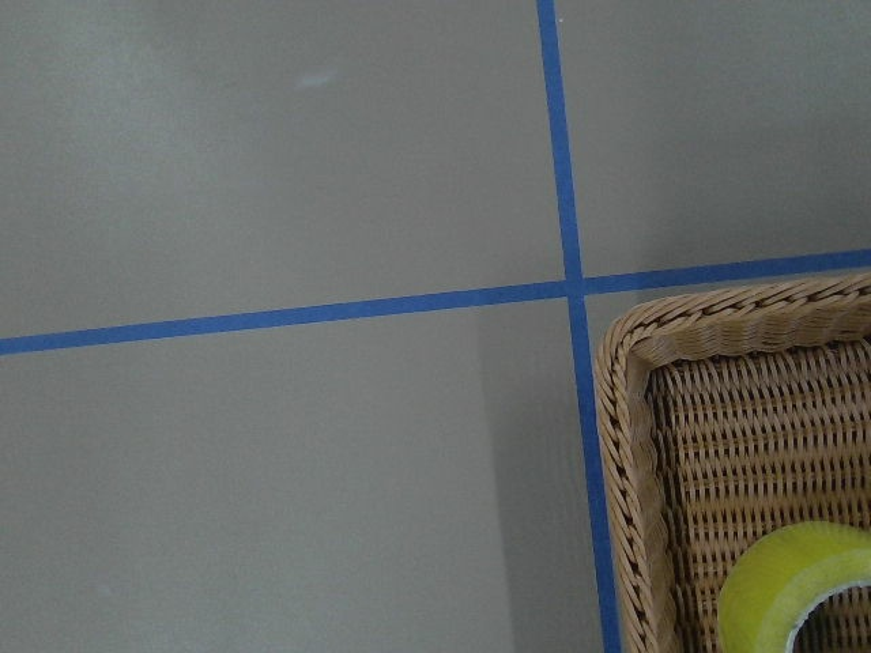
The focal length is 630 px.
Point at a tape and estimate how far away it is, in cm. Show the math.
Location: (803, 563)
Endpoints: (723, 587), (853, 587)
Span in pixels = 853 - 723 = 130 px
Actual span ~ 6.4 cm
Distance from the camera = focal length * actual span / span in pixels = 630 * 6.4 / 130 = 31.0 cm
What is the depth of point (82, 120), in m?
0.405
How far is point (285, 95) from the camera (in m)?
0.395
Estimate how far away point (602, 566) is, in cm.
37.3
